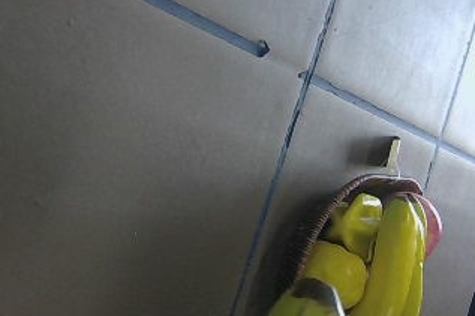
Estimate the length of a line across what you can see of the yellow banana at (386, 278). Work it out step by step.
Actual size ≈ 4.2 cm
Edges: (369, 273), (409, 286)
Apparent size = sqrt((409 - 369)^2 + (286 - 273)^2) = 42 px
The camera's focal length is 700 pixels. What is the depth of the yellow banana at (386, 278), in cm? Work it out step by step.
Depth = focal length * actual size / apparent size = 700 * 4.2 / 42 = 70.0 cm
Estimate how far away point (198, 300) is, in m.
0.64
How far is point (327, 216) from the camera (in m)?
0.70
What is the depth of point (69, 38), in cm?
46.8
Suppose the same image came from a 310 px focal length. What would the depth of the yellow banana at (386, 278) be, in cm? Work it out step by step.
Depth = focal length * actual size / apparent size = 310 * 4.2 / 42 = 31.0 cm
